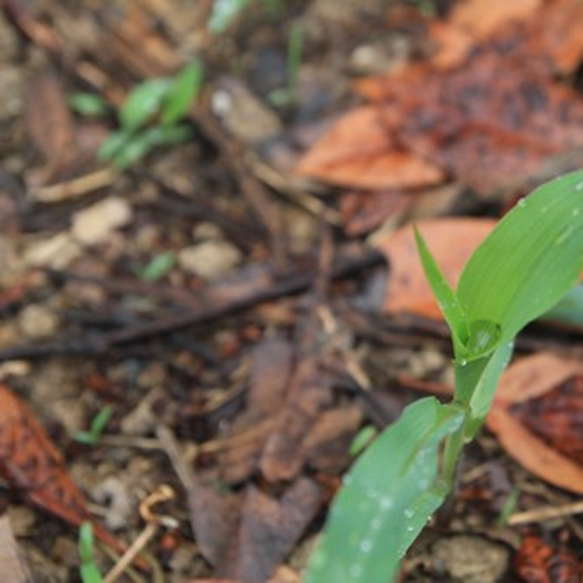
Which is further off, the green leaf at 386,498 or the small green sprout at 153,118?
The small green sprout
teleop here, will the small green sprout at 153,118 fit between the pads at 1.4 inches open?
Yes
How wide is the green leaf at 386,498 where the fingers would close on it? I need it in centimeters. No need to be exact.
2 centimeters
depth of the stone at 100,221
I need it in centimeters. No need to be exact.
50 centimeters
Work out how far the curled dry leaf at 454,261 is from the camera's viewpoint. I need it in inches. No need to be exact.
19 inches
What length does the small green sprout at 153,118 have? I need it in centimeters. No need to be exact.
4 centimeters
